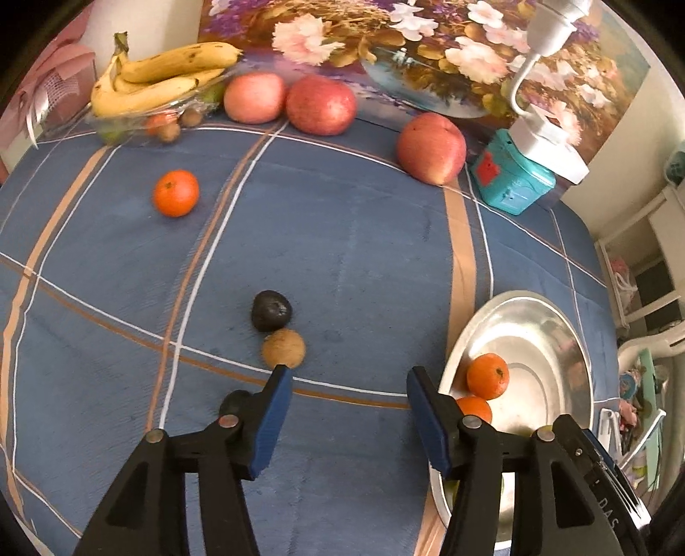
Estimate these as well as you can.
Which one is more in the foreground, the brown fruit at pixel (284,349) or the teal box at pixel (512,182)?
The brown fruit.
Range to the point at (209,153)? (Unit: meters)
Around 0.201 m.
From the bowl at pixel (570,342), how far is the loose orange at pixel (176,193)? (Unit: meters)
Around 0.388 m.
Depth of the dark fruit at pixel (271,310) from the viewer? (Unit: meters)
Around 0.151 m.
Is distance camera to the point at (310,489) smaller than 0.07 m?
No.
